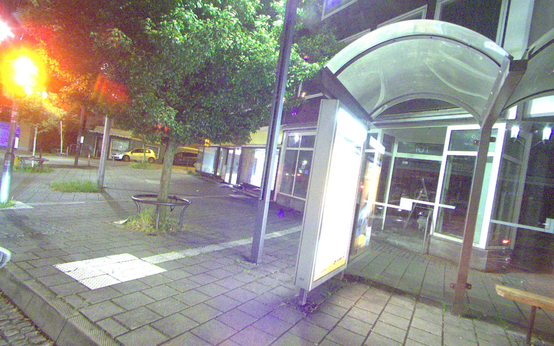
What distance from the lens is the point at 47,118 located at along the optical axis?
1339 cm

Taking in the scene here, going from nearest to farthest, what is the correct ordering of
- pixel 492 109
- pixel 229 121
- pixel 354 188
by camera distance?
pixel 492 109, pixel 354 188, pixel 229 121

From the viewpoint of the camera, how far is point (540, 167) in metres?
6.22

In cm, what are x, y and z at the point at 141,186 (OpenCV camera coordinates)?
(-609, 23, 1266)

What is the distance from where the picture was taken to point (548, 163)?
20.2 feet

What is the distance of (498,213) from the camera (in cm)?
672

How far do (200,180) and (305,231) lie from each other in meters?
12.7

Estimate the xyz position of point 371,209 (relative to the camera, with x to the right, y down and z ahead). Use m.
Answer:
(2.76, 0.81, 8.40)

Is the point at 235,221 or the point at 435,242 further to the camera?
the point at 235,221

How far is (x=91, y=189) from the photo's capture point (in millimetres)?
9799

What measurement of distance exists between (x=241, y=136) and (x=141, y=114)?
2.10 m

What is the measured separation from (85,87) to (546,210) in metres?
9.48

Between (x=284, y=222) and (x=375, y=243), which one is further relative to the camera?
(x=284, y=222)

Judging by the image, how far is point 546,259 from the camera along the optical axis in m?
6.40

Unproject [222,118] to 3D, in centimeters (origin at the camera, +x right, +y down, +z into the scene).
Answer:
(-122, -130, 618)

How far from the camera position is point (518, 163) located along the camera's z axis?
20.6ft

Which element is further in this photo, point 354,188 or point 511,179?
point 511,179

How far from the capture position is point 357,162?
3921mm

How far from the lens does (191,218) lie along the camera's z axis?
24.5ft

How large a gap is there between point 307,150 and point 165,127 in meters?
6.88

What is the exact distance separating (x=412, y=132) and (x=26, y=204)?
33.2 feet

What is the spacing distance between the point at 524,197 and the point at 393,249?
3090mm

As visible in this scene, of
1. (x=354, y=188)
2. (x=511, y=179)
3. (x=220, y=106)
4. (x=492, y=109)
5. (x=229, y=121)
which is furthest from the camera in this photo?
(x=511, y=179)
